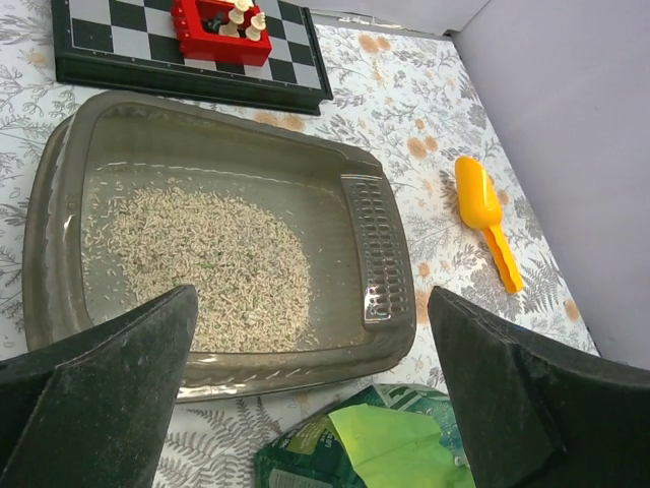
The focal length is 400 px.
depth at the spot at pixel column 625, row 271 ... 70 cm
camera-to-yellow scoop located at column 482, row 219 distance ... 61 cm
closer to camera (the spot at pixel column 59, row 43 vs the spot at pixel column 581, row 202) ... The spot at pixel column 59, row 43
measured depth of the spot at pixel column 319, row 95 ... 53 cm
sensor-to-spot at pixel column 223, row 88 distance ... 47 cm
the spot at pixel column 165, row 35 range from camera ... 44 cm
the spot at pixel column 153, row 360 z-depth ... 11 cm
